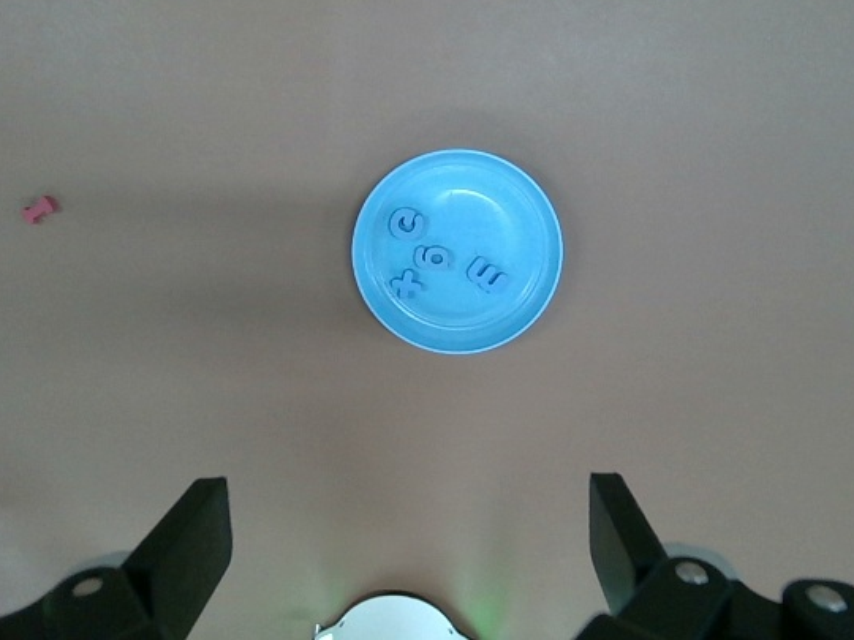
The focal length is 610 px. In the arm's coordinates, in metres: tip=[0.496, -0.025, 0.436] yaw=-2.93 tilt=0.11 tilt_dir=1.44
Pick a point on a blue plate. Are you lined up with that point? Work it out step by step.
Blue plate: at (457, 233)
Going straight down, the gripper lands at: (451, 224)
Error right in the picture ≈ 0.006 m
Error up in the picture ≈ -0.009 m
Picture right, in the arm's axes = (cos(yaw), sin(yaw)) = (cos(-2.93), sin(-2.93)) = (-0.978, -0.210)
Picture up, in the arm's axes = (-sin(yaw), cos(yaw)) = (0.210, -0.978)
Move = error right × picture right + error up × picture up = 0.006 × (-0.978, -0.210) + (-0.009) × (0.210, -0.978) = (-0.008, 0.008) m
New position = tip + move = (0.496, -0.025) + (-0.008, 0.008) = (0.488, -0.017) m
Distance to move = √((-0.008)² + 0.008²) = 0.011 m
Lined up (within 0.02 m)? 0.011 < 0.02, so yes
